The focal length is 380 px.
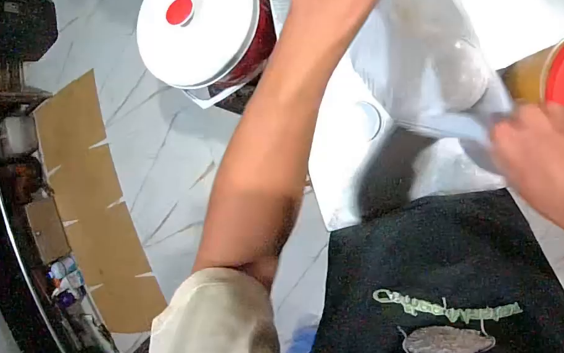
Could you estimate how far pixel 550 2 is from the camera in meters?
0.503

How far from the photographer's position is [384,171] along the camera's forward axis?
0.651 m

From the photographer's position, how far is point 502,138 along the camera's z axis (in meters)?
0.239

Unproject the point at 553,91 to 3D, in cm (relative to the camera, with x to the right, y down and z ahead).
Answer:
(29.7, -9.7, 33.7)

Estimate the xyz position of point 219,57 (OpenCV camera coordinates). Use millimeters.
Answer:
(-121, -205, 654)

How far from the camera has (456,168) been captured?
1.953 ft

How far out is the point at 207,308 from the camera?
274mm

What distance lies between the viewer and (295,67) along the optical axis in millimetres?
261

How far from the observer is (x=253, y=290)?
0.960 ft

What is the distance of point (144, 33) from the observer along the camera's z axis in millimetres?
703

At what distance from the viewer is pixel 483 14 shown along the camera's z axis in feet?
1.770

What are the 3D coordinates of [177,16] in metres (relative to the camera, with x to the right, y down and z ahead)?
(-0.210, -0.279, 0.639)
